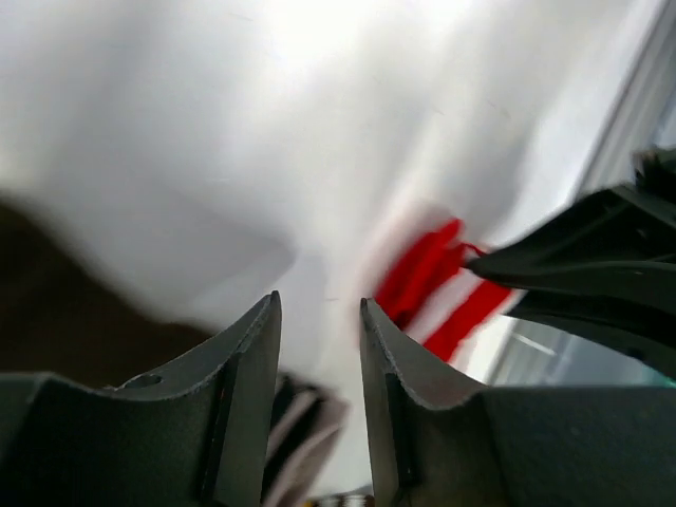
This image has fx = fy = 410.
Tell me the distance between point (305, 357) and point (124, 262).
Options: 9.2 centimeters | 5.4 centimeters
9.2 centimeters

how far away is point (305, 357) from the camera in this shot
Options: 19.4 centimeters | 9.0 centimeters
19.4 centimeters

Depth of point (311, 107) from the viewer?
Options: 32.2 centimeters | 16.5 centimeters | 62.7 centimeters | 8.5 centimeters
16.5 centimeters

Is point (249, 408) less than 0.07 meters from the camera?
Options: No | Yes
No

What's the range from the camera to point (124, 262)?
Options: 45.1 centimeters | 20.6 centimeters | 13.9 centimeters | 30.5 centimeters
13.9 centimeters

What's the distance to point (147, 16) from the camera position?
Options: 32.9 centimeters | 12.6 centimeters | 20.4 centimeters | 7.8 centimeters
12.6 centimeters

